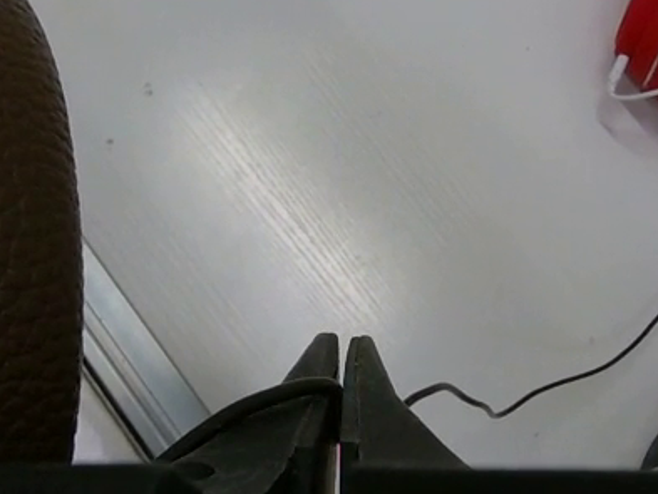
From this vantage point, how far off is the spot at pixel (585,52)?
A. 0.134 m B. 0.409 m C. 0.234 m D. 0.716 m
B. 0.409 m
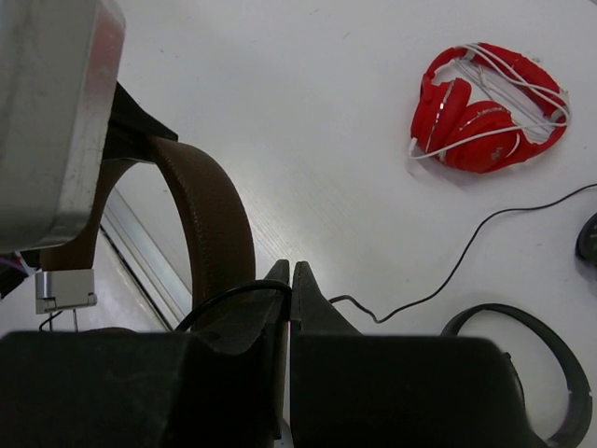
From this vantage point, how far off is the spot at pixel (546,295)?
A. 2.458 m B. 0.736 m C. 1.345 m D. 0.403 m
D. 0.403 m
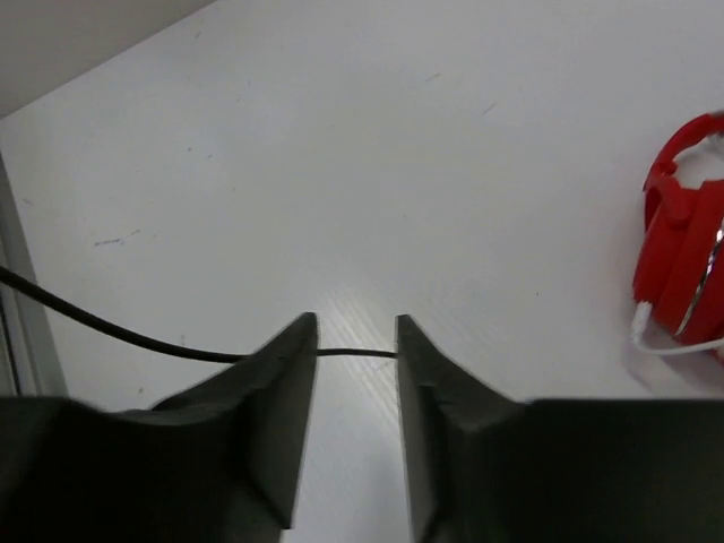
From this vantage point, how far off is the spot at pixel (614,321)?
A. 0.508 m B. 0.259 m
B. 0.259 m
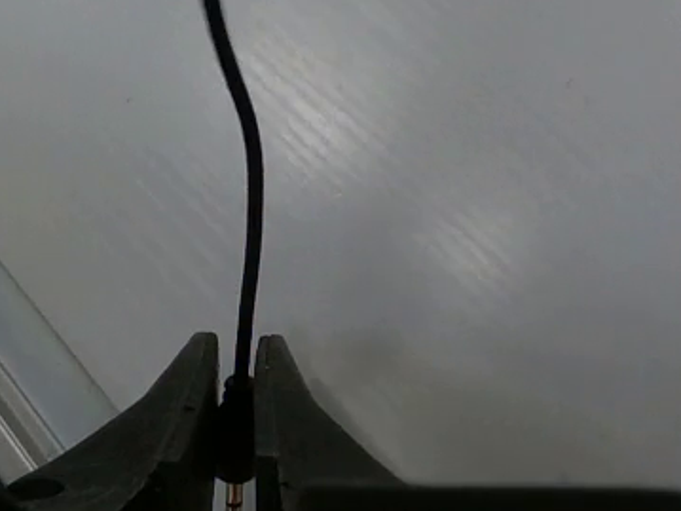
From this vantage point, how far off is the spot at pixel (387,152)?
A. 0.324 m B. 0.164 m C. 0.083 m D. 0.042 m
B. 0.164 m
